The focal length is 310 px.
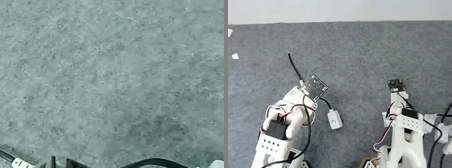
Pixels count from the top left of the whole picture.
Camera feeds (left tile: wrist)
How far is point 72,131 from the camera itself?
0.751 ft

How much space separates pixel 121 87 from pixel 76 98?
3.5cm

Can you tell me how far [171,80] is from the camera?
0.222 meters

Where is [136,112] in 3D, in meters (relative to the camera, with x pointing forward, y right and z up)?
(0.219, 0.017, -0.020)

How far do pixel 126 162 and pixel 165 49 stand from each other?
0.086 metres

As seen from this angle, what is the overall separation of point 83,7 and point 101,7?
1.6 centimetres

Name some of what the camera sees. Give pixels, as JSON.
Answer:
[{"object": "loose two-prong plug", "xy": [23, 166]}]

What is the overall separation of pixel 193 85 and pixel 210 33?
0.130ft

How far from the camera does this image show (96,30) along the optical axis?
0.799 feet

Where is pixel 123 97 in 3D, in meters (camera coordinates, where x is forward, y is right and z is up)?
(0.224, 0.008, -0.010)

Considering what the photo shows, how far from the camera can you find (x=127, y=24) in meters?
0.239

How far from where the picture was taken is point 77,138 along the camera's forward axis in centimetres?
22.7

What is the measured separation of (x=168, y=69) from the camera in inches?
8.85

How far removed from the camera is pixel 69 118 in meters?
0.232

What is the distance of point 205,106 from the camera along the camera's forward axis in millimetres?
214
